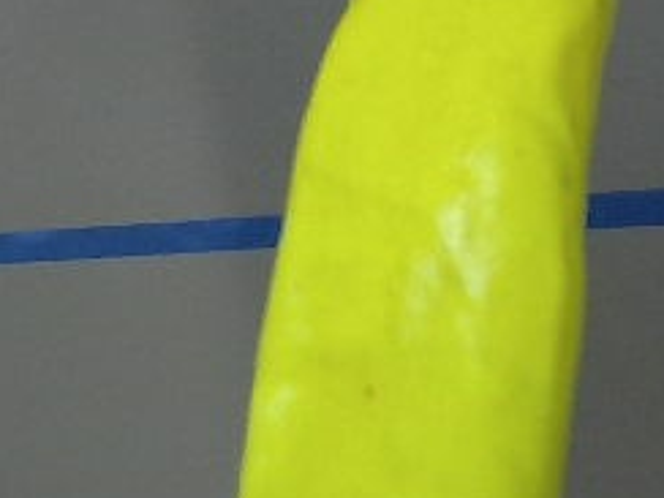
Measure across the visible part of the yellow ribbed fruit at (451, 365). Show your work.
True size ~ 3.4 cm
Endpoints: (261, 345), (572, 379)
Size in pixels = sqrt((572 - 261)**2 + (379 - 345)**2) = 313 px
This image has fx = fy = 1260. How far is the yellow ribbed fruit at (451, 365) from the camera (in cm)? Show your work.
Distance = focal length * true size / size in pixels = 1260 * 3.4 / 313 = 13.7 cm
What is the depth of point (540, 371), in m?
0.13
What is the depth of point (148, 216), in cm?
39.3
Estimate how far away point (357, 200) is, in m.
0.14
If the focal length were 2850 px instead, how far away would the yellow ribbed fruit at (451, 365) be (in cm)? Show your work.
Distance = focal length * true size / size in pixels = 2850 * 3.4 / 313 = 31.0 cm
